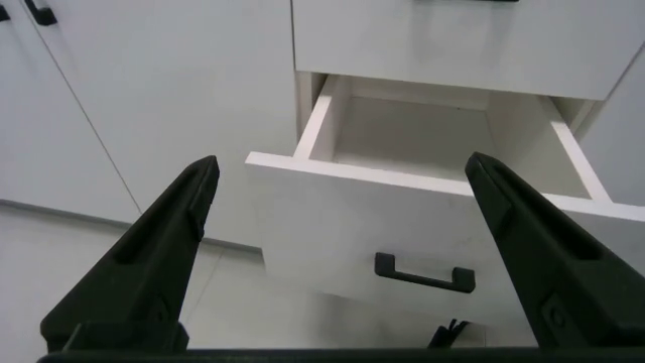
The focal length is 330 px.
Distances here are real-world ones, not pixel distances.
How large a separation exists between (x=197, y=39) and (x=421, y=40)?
28.0 cm

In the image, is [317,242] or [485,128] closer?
[317,242]

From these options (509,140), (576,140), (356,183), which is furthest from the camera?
(509,140)

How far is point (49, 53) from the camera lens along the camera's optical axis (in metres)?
0.50

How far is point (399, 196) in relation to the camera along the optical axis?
0.979 feet

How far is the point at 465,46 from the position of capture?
1.180ft

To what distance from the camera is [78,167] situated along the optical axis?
0.68 m

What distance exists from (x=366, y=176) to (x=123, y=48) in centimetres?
40.3

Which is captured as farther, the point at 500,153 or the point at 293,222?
the point at 500,153

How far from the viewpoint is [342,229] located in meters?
0.35

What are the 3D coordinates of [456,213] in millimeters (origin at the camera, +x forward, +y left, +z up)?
(298, -120, -22)

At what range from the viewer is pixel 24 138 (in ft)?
2.15

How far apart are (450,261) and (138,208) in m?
0.66

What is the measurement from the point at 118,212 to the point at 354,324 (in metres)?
0.59

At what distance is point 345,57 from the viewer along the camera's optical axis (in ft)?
1.31

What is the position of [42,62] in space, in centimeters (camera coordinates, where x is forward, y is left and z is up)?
(51.2, 43.6, 19.7)

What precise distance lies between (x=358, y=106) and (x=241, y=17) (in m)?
0.32

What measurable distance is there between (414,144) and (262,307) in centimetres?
47.2

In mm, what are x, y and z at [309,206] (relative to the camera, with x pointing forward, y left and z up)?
(334, 13, -18)

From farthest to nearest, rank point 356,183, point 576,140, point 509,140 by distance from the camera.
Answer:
point 509,140 > point 576,140 > point 356,183

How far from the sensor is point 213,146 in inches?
21.54

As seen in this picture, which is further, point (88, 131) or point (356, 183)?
point (88, 131)

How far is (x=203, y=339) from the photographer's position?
0.69 meters
